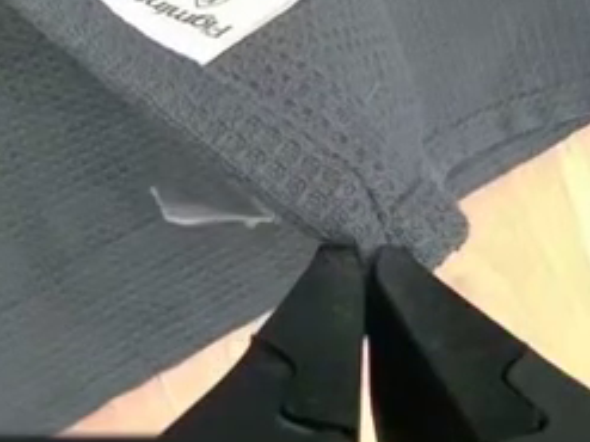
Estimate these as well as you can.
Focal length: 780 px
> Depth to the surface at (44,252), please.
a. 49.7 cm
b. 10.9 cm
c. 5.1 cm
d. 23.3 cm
d
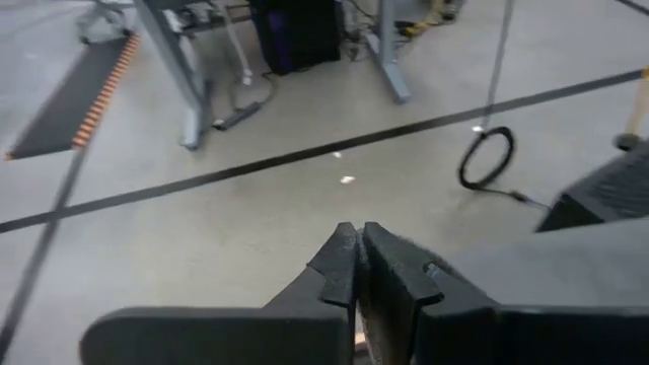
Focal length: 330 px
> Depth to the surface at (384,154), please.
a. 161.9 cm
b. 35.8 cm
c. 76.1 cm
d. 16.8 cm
a
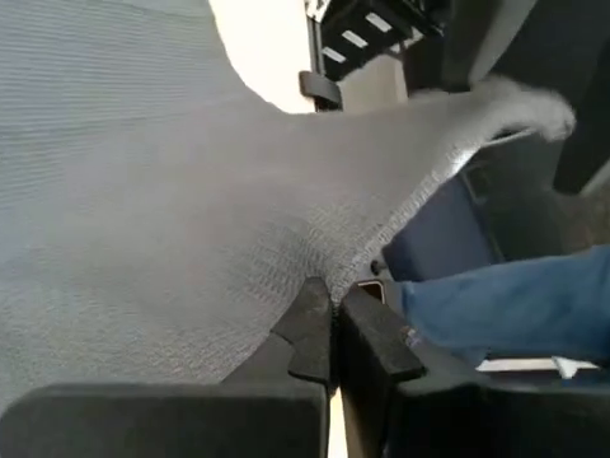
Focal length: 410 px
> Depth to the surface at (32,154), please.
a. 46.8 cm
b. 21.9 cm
b
